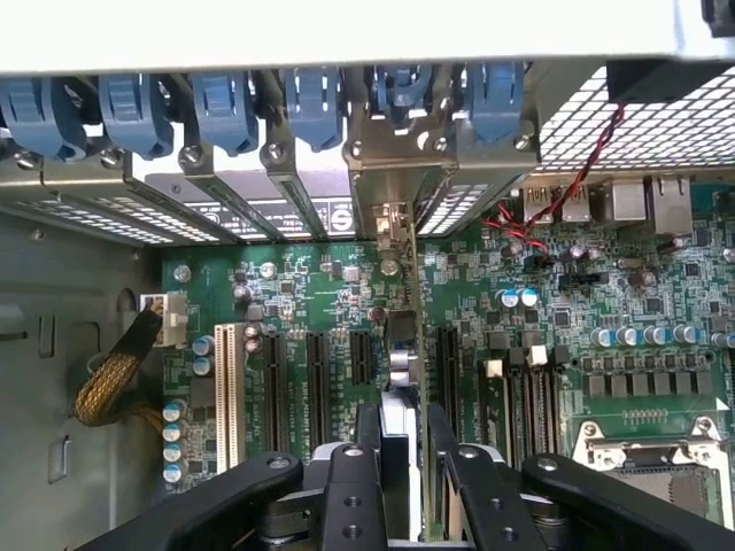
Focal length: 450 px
Who's closer to the camera, the spot at pixel (84, 69) or the motherboard at (551, 310)?
spot at pixel (84, 69)

Would you say the spot at pixel (496, 56) is behind the spot at pixel (198, 233), depth-wise, from the camera's view? Answer yes or no.
no

Is the spot at pixel (654, 56) out past 10 cm from the camera? Answer yes or no.
no

What distance is there between the motherboard at (551, 310) and the spot at pixel (518, 405)? Report lengths in cm. Number only.
4.9

Check which of the spot at pixel (447, 37) and the spot at pixel (122, 253) is farther from the camera.
spot at pixel (122, 253)

